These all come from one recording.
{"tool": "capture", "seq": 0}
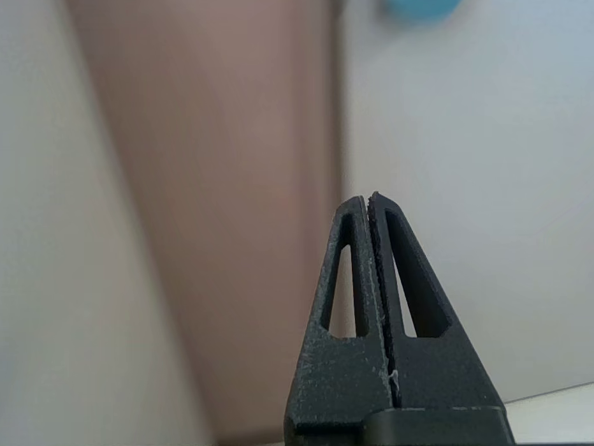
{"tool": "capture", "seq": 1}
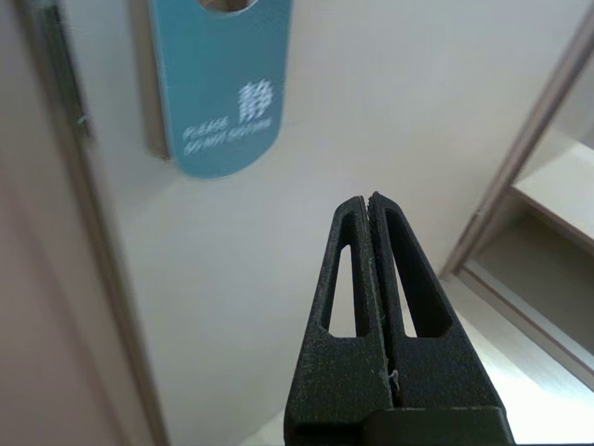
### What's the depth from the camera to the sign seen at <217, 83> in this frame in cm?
About 26.7 cm

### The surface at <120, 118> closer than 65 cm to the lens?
Yes

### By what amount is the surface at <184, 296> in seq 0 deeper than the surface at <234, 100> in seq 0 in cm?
About 16.4 cm

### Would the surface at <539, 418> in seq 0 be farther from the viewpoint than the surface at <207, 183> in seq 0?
Yes

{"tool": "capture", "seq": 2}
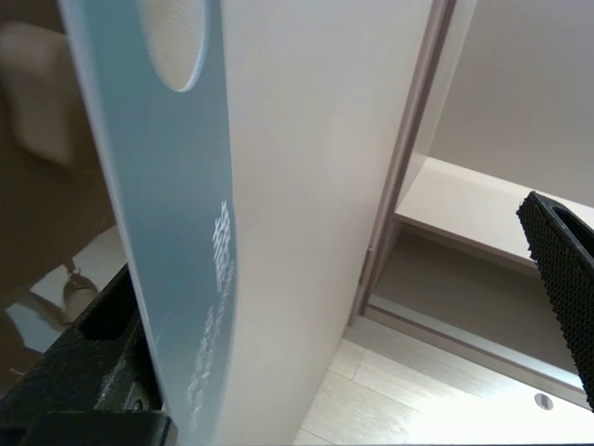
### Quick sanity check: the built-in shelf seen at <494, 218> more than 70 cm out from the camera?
Yes

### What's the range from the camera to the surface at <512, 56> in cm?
About 113.8 cm

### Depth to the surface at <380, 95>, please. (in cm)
About 64.4 cm

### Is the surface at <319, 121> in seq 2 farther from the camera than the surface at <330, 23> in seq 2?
Yes

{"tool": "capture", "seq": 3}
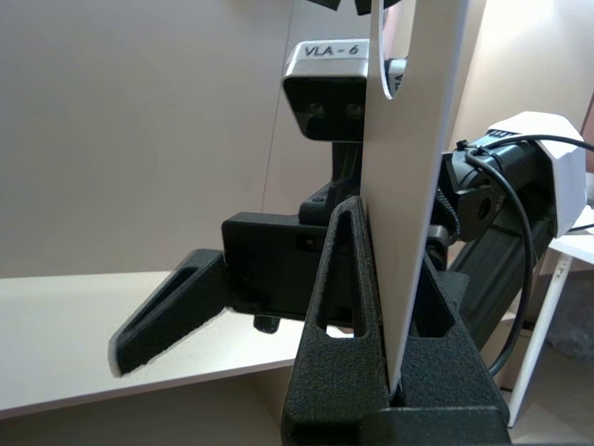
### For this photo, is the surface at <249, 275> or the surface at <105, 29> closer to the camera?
The surface at <249, 275>

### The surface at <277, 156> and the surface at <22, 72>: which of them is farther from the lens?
The surface at <277, 156>

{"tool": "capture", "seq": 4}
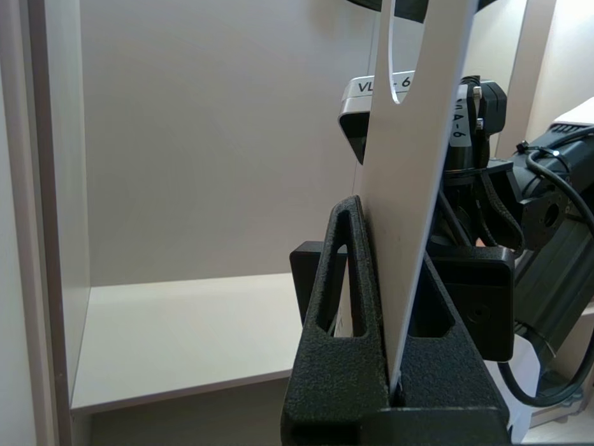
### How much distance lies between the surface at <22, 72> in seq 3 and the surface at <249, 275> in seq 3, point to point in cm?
About 87.6 cm

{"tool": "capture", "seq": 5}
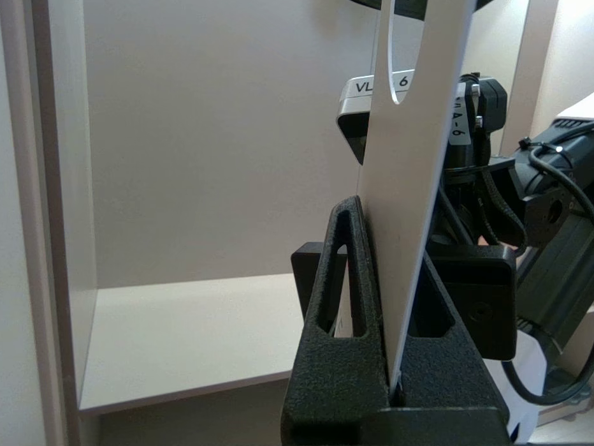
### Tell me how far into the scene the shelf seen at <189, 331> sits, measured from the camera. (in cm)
About 92.0 cm

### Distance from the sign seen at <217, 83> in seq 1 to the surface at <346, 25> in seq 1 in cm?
About 17.5 cm

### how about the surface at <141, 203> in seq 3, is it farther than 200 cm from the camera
No

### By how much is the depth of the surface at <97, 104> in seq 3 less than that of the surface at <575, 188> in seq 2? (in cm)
30.1 cm

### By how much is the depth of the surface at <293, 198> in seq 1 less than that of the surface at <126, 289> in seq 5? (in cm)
55.9 cm

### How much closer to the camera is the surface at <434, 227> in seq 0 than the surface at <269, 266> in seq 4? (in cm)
53.6 cm

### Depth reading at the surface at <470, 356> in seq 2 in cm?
About 116.5 cm

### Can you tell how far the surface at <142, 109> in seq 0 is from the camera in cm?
About 55.9 cm

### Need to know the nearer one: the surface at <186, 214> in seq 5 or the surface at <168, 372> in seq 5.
The surface at <168, 372> in seq 5

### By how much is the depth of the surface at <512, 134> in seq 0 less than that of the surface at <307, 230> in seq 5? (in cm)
61.1 cm

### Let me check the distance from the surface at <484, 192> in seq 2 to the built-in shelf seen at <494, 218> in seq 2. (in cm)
About 13.7 cm

